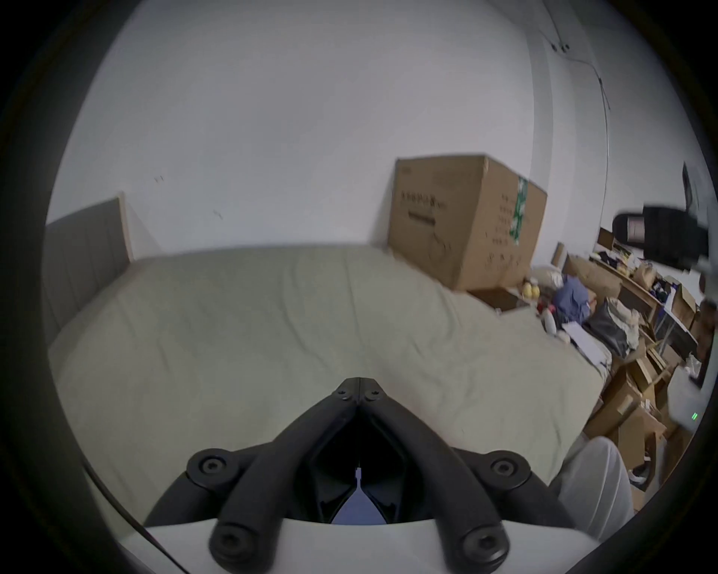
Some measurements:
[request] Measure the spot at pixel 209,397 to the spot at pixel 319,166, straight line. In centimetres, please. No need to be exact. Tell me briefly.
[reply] I get 102 centimetres.
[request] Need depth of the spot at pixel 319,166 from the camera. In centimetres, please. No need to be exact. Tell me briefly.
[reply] Approximately 92 centimetres.
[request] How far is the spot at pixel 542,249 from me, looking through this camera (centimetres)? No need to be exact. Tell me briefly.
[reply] The depth is 163 centimetres.
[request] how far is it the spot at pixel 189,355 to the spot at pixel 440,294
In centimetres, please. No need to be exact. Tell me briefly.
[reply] Close to 73 centimetres.
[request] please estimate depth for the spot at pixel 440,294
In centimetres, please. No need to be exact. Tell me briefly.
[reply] Looks like 69 centimetres.
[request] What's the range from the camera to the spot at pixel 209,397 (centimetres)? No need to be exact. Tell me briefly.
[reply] The depth is 27 centimetres.
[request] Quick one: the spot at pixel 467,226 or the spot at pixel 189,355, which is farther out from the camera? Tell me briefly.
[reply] Farther: the spot at pixel 467,226
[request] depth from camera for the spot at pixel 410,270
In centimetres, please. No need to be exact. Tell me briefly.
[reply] About 87 centimetres.
